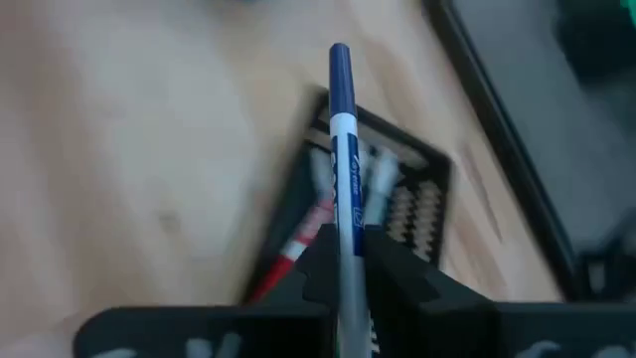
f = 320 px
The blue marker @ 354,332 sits 0.033 meters from the gripper's fingertips.
